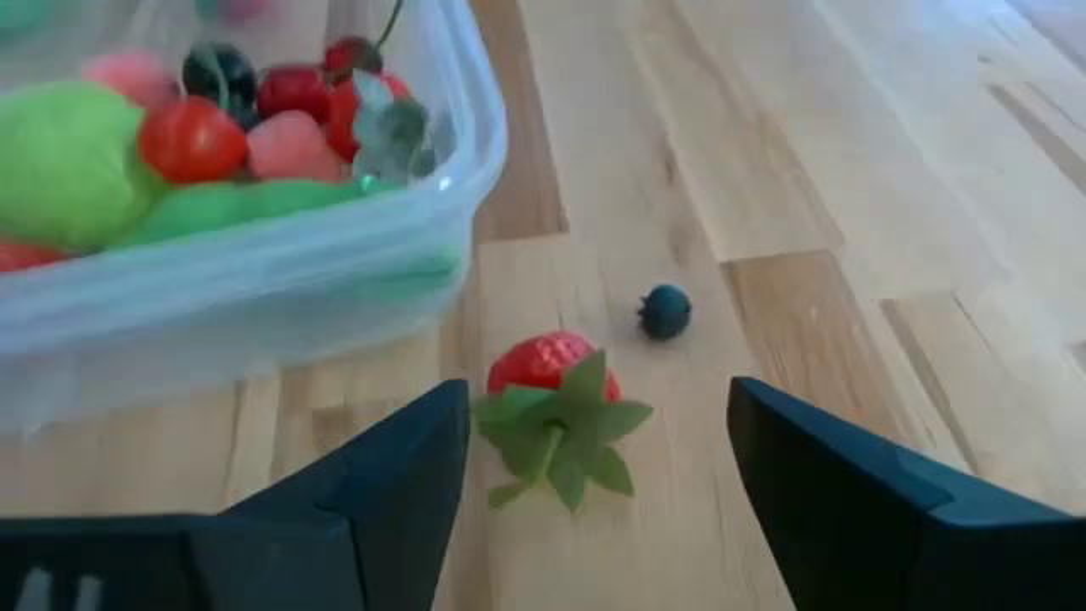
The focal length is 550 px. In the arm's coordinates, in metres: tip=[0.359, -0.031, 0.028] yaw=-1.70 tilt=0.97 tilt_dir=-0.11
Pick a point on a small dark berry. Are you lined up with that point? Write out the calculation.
Small dark berry: pixel (666, 306)
Where the gripper would land, going straight down: (600, 431)
Offset right in the image ≈ 0.021 m
Offset up in the image ≈ 0.042 m
Image right, in the arm's axes = (cos(yaw), sin(yaw)) = (cos(-1.70), sin(-1.70)) = (-0.129, -0.992)
Image up, in the arm's axes = (-sin(yaw), cos(yaw)) = (0.992, -0.129)
Move = offset right · image right + offset up · image up = 0.021 · (-0.129, -0.992) + 0.042 · (0.992, -0.129) = (0.039, -0.026) m
New position = tip + move = (0.359, -0.031) + (0.039, -0.026) = (0.398, -0.057) m
Length of the move = √(0.039² + (-0.026)²) = 0.047 m
Lined up (within 0.02 m)? 0.047 ≥ 0.02, so no
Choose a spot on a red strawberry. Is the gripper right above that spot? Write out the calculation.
Red strawberry: pixel (533, 365)
Where the gripper would land, going straight down: (600, 431)
Offset right in the image ≈ -0.015 m
Offset up in the image ≈ 0.013 m
Image right, in the arm's axes = (cos(yaw), sin(yaw)) = (cos(-1.70), sin(-1.70)) = (-0.129, -0.992)
Image up, in the arm's axes = (-sin(yaw), cos(yaw)) = (0.992, -0.129)
Move = offset right · image right + offset up · image up = -0.015 · (-0.129, -0.992) + 0.013 · (0.992, -0.129) = (0.015, 0.013) m
New position = tip + move = (0.359, -0.031) + (0.015, 0.013) = (0.374, -0.018) m
Length of the move = √(0.015² + 0.013²) = 0.01985 m
Lined up (within 0.02 m)? 0.01985 < 0.02, so yes
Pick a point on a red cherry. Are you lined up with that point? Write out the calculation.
Red cherry: pixel (194, 146)
Where the gripper would land, going straight down: (600, 431)
Offset right in the image ≈ -0.107 m
Offset up in the image ≈ 0.074 m
Image right, in the arm's axes = (cos(yaw), sin(yaw)) = (cos(-1.70), sin(-1.70)) = (-0.129, -0.992)
Image up, in the arm's axes = (-sin(yaw), cos(yaw)) = (0.992, -0.129)
Move = offset right · image right + offset up · image up = -0.107 · (-0.129, -0.992) + 0.074 · (0.992, -0.129) = (0.087, 0.097) m
New position = tip + move = (0.359, -0.031) + (0.087, 0.097) = (0.446, 0.066) m
Length of the move = √(0.087² + 0.097²) = 0.130 m
Lined up (within 0.02 m)? 0.130 ≥ 0.02, so no
